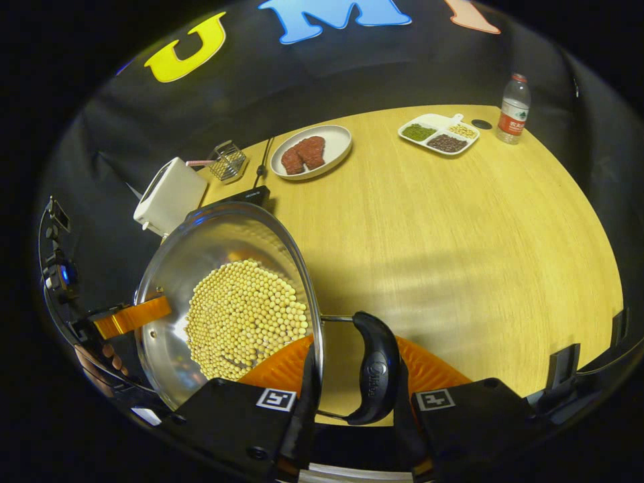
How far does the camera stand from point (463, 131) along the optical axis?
1.171ft

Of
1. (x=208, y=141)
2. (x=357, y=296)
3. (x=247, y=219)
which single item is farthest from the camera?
(x=208, y=141)

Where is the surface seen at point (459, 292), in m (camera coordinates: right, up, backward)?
(0.176, -0.076, -0.232)

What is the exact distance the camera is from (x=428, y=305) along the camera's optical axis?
0.24 m

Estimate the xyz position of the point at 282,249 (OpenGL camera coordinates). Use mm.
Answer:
(-34, -7, -182)

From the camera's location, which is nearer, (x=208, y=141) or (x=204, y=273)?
(x=204, y=273)

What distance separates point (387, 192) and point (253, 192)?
26.1 cm

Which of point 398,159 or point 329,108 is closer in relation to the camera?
point 398,159

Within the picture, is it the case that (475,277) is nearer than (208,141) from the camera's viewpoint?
Yes

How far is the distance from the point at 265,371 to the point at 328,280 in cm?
23.4

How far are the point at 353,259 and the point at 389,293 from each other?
81 mm

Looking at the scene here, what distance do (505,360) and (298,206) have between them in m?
0.46

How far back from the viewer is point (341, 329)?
0.27 metres

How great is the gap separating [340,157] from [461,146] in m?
0.26

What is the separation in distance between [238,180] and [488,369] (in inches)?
28.03

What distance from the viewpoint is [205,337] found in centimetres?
21.8

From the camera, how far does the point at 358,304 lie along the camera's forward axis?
28.2cm

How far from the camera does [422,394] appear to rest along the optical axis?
2.26 inches

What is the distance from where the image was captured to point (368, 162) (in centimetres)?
41.9

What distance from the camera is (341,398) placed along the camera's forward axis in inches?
8.34

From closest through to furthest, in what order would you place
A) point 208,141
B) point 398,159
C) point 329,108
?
1. point 398,159
2. point 329,108
3. point 208,141

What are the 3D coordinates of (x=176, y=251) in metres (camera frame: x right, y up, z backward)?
(-0.188, -0.012, -0.231)

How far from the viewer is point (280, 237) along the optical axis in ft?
0.50
